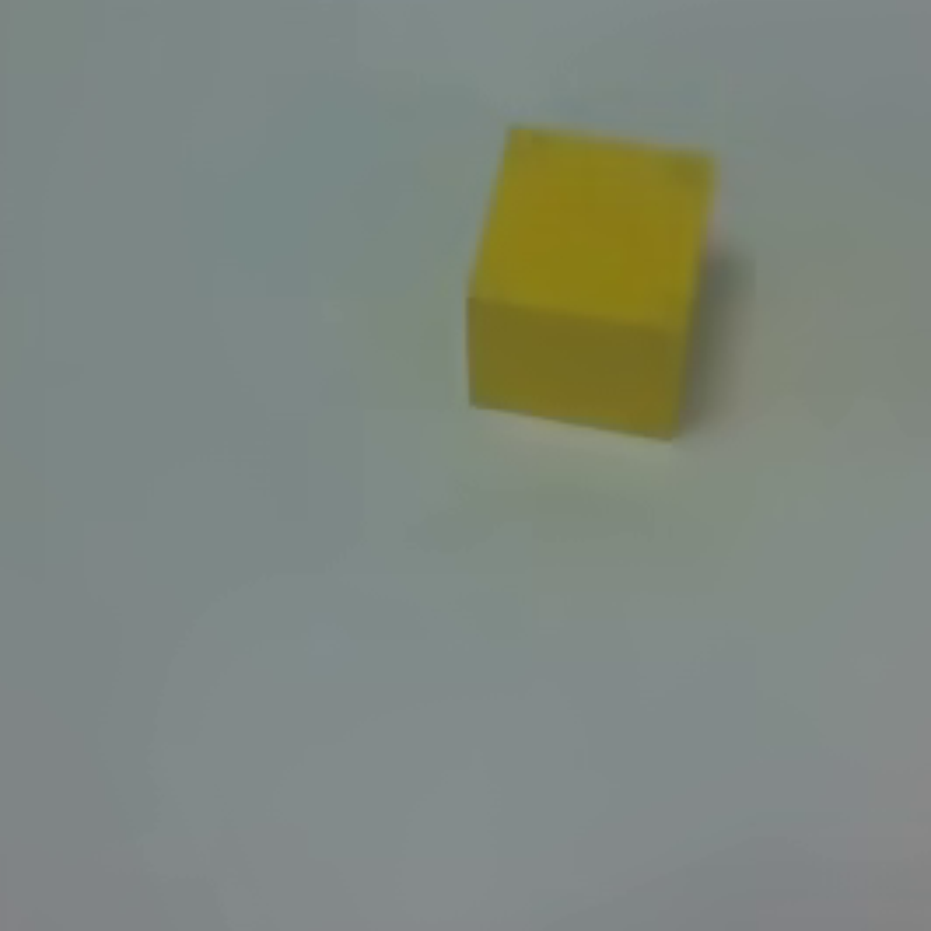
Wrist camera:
[request] How broad is the yellow block?
[reply] 4.0 cm.
